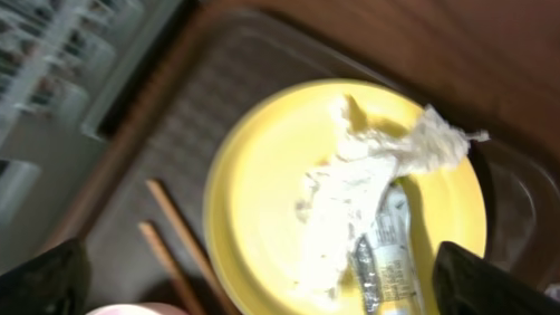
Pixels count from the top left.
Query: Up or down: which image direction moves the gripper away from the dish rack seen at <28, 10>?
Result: Down
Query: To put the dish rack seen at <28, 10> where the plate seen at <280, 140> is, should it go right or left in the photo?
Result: Right
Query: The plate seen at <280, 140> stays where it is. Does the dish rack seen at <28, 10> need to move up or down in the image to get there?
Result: Down
